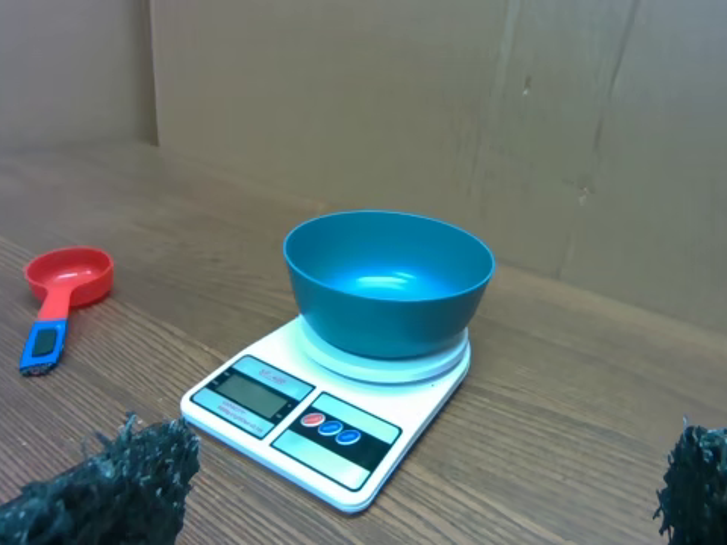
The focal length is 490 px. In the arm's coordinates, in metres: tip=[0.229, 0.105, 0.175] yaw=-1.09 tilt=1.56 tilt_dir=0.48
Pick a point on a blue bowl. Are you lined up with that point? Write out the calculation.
Blue bowl: at (391, 271)
Spot straight below the gripper: below the picture
Gap right in the picture ≈ -0.028 m
Gap up in the picture ≈ 0.355 m
Picture right, in the arm's axes = (cos(yaw), sin(yaw)) = (cos(-1.09), sin(-1.09)) = (0.462, -0.887)
Picture up, in the arm's axes = (-sin(yaw), cos(yaw)) = (0.887, 0.462)
Move = gap right · picture right + gap up · picture up = -0.028 · (0.462, -0.887) + 0.355 · (0.887, 0.462) = (0.302, 0.189) m
Target = tip + move = (0.229, 0.105) + (0.302, 0.189) = (0.531, 0.294) m
Length of the move = √(0.302² + 0.189²) = 0.356 m
Lined up (within 0.02 m)? 0.356 ≥ 0.02, so no
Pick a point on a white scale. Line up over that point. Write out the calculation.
White scale: at (324, 411)
Spot straight below the gripper: below the picture
Gap right in the picture ≈ -0.055 m
Gap up in the picture ≈ 0.191 m
Picture right, in the arm's axes = (cos(yaw), sin(yaw)) = (cos(-1.09), sin(-1.09)) = (0.462, -0.887)
Picture up, in the arm's axes = (-sin(yaw), cos(yaw)) = (0.887, 0.462)
Move = gap right · picture right + gap up · picture up = -0.055 · (0.462, -0.887) + 0.191 · (0.887, 0.462) = (0.144, 0.137) m
Target = tip + move = (0.229, 0.105) + (0.144, 0.137) = (0.373, 0.242) m
Length of the move = √(0.144² + 0.137²) = 0.199 m
Lined up to begin with (within 0.02 m)? 0.199 ≥ 0.02, so no
